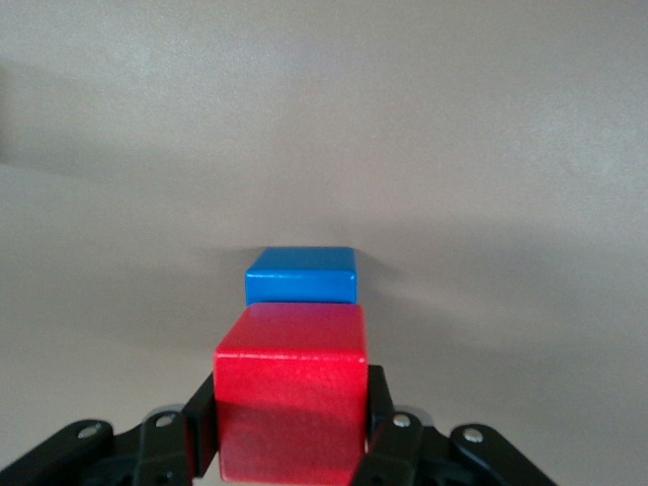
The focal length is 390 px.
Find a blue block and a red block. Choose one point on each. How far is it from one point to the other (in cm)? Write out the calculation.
Blue block: pixel (287, 273), depth ≈ 17.8 cm
Red block: pixel (291, 365), depth ≈ 12.5 cm
Gap across the image ≈ 2.6 cm
Depth gap = 17.8 - 12.5 = 5.3 cm
Total distance = √(gap across the image² + depth gap²) = √(2.6² + 5.3²) = 5.9 cm
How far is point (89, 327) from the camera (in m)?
0.234
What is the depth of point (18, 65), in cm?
20.4
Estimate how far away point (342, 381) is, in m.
0.126
